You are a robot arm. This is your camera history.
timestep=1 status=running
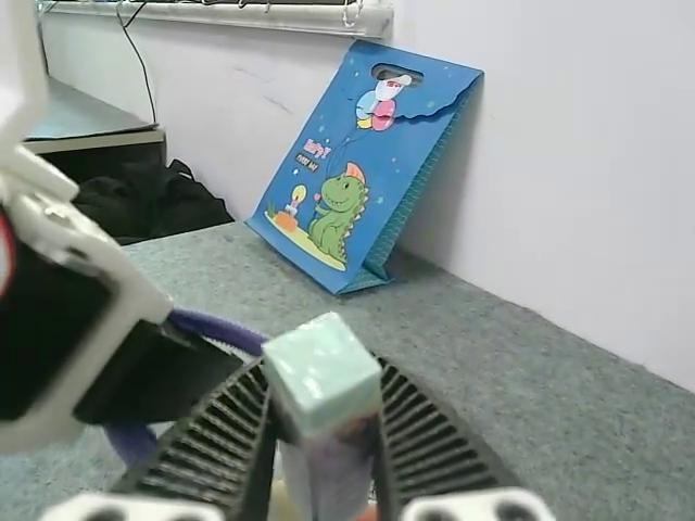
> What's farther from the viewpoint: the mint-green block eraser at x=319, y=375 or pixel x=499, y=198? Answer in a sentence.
Pixel x=499, y=198, it's more distant.
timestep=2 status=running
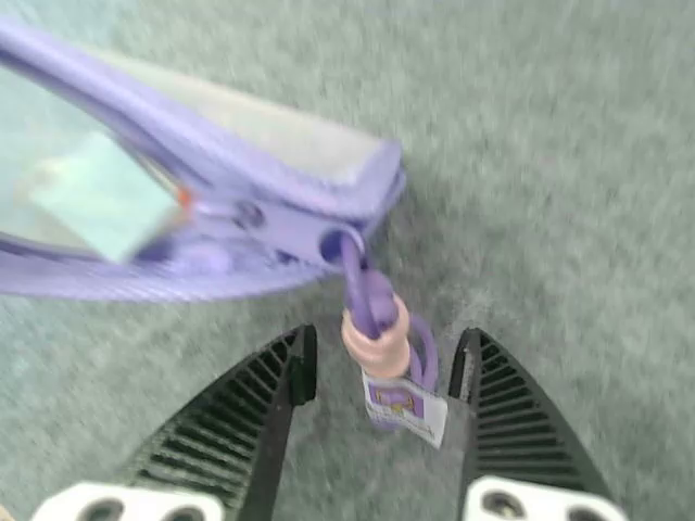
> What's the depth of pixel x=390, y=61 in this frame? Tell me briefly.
About 30.4cm.
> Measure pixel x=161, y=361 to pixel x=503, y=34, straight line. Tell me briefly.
roughly 27.2cm
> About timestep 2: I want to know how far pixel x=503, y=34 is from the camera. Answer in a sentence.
It's about 30.2cm away.
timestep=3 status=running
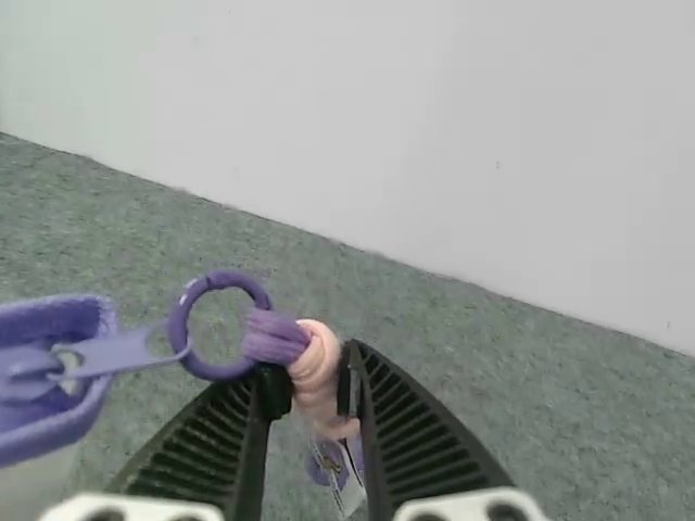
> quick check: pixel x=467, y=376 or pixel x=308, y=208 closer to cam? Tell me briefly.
Pixel x=467, y=376, it seems.
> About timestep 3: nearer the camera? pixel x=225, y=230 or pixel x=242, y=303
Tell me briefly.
Pixel x=242, y=303, I think.
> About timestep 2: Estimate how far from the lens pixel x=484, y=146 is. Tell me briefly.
Roughly 27.2cm.
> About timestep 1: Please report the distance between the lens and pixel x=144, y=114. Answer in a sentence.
The camera is 124.1cm from pixel x=144, y=114.
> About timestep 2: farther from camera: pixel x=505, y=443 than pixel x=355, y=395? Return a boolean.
false
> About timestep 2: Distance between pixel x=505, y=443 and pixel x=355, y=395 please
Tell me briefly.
Roughly 14.2cm.
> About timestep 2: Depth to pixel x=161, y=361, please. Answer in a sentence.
Its depth is about 24.3cm.
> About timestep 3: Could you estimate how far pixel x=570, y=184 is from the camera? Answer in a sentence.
I'd estimate 44.1cm.
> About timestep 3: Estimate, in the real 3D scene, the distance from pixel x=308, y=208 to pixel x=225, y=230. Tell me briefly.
Best guess: 8.6cm.
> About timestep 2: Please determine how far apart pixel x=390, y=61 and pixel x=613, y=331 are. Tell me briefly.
About 20.0cm.
